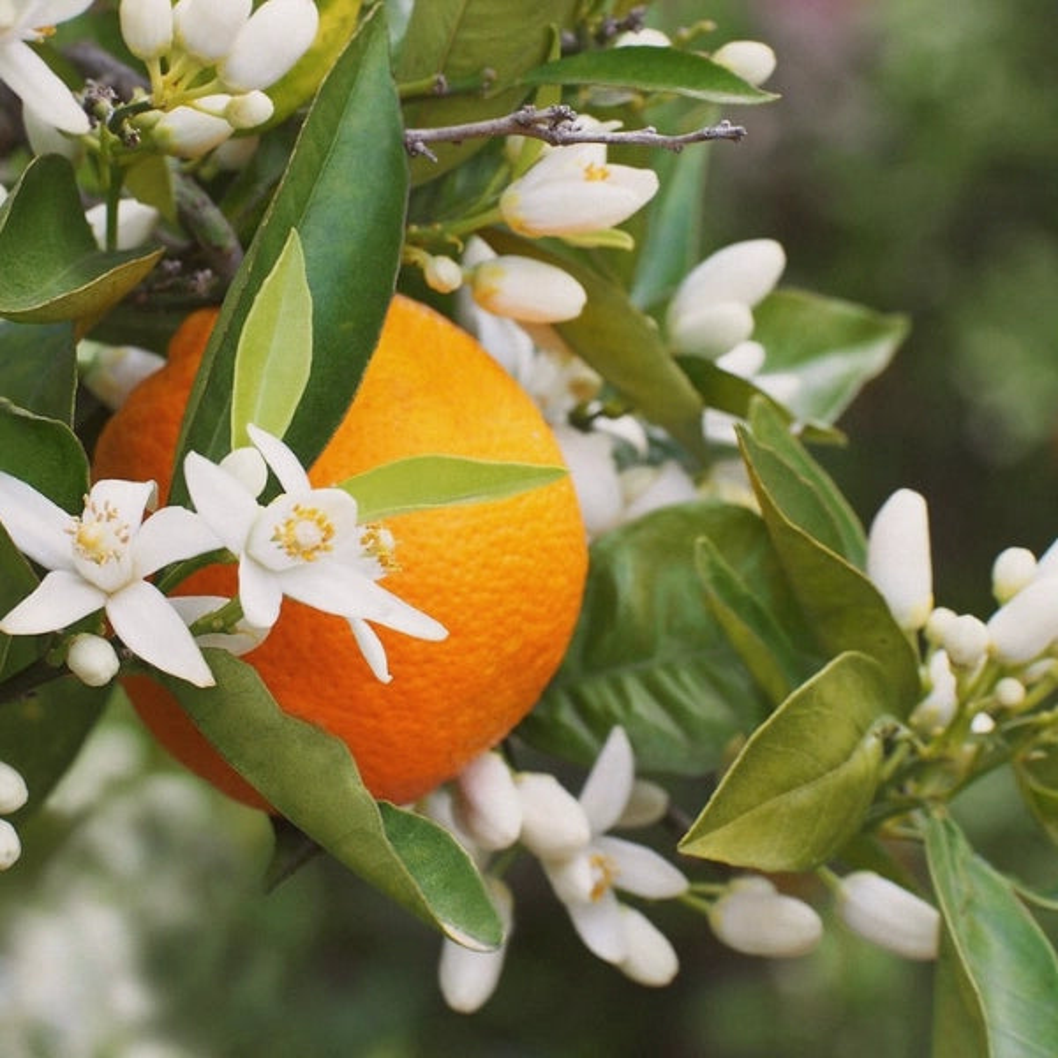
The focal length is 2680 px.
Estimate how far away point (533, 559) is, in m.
0.409
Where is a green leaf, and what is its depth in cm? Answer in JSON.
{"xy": [339, 804], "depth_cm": 35.4}
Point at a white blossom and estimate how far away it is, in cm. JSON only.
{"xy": [304, 549], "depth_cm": 35.5}
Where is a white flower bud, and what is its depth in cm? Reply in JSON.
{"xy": [903, 558], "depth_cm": 44.4}
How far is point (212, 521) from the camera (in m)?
0.353
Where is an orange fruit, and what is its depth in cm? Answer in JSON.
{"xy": [436, 565], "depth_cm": 39.5}
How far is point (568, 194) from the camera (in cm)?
41.0
